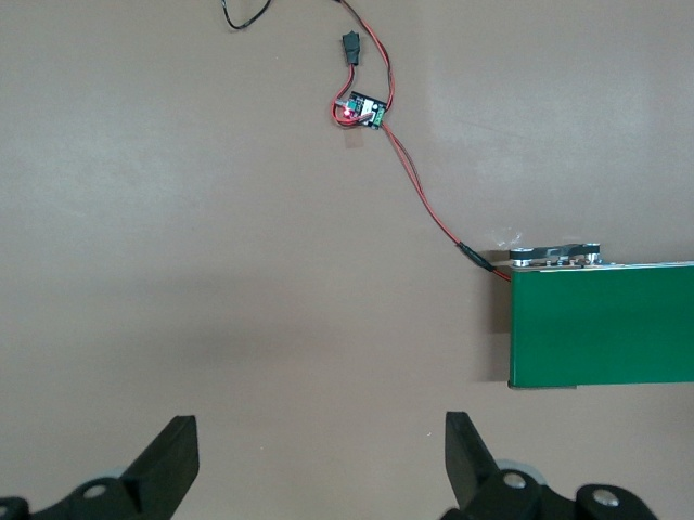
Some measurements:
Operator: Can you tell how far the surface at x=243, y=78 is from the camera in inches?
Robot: 21.5
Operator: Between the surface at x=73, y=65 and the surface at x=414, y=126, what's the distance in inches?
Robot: 18.0
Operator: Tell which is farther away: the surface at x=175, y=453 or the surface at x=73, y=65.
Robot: surface at x=73, y=65
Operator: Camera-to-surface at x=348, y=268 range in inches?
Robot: 22.9
